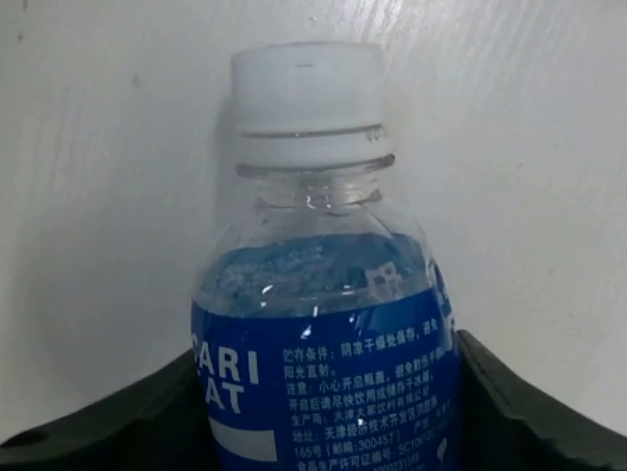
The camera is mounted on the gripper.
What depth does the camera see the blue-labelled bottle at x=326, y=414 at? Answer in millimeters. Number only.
93
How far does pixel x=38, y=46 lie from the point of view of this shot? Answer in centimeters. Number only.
13.9
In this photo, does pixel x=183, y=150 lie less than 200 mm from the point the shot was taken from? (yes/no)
Yes.
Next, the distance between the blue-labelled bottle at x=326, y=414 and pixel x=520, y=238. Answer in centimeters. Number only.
8.9
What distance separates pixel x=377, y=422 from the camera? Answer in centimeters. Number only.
9.5
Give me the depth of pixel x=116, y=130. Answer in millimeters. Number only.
144
